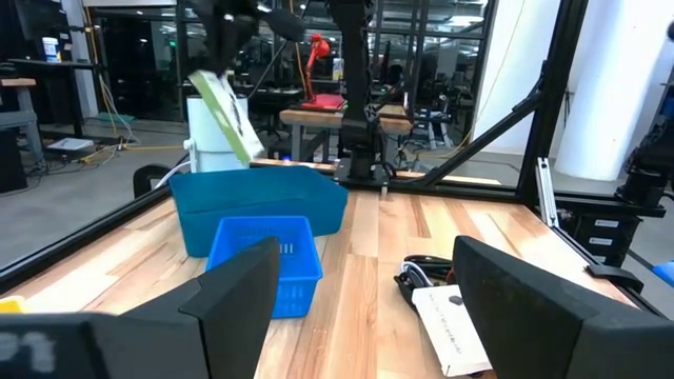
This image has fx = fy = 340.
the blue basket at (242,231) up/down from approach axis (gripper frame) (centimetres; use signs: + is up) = -14.7
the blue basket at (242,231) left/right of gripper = left
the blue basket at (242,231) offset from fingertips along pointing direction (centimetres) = 31.2
